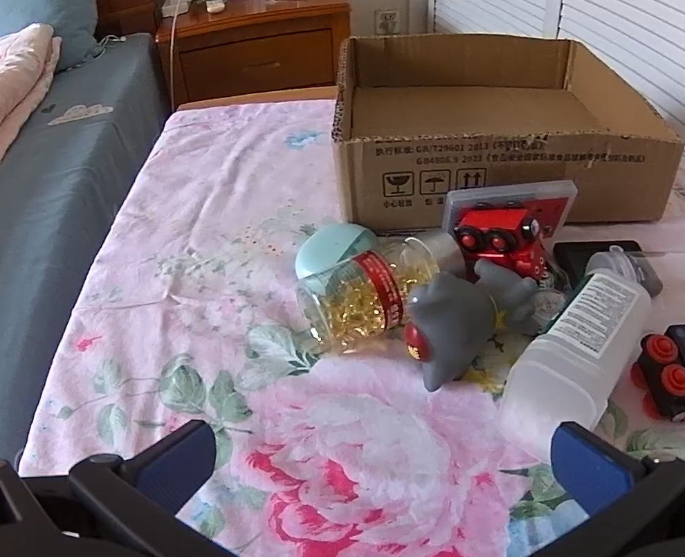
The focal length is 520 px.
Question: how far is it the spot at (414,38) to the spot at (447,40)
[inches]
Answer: 1.4 in.

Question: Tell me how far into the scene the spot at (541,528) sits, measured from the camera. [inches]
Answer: 8.0 in.

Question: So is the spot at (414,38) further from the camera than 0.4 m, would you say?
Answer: Yes.

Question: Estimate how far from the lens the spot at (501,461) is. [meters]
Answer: 0.231 m.

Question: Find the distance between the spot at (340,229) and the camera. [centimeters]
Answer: 34.2 cm.

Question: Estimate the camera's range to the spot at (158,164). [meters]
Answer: 0.470 m.

